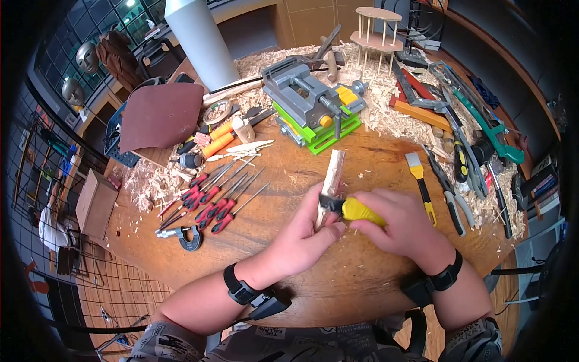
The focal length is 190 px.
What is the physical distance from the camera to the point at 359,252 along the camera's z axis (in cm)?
27.3

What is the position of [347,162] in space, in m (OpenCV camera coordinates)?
(0.113, -0.023, 0.344)

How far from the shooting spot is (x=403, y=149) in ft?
1.092

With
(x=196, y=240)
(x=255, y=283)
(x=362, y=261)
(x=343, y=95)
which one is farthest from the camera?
(x=343, y=95)

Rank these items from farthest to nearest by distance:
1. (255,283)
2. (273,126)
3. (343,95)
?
(273,126) > (343,95) > (255,283)

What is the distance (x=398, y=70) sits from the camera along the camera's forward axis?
0.405 metres

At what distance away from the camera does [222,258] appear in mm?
306

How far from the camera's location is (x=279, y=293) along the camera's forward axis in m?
0.242

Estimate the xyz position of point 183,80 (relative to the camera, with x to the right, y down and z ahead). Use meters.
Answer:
(-0.334, -0.300, 0.462)

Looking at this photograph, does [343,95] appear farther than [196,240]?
Yes

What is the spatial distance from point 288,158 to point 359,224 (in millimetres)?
199

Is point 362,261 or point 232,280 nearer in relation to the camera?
point 232,280

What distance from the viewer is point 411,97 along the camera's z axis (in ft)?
1.119

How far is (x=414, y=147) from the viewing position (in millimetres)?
328

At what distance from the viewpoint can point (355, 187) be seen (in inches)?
12.52

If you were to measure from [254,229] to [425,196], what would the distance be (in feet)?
1.073

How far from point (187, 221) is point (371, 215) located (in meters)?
0.353

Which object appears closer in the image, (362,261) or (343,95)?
(362,261)

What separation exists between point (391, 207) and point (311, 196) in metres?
0.103

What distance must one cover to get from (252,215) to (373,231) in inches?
8.34

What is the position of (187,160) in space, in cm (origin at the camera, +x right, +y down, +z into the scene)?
(-23.3, -3.3, 38.2)

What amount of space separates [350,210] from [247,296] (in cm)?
18.1

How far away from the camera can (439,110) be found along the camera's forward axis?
288 mm
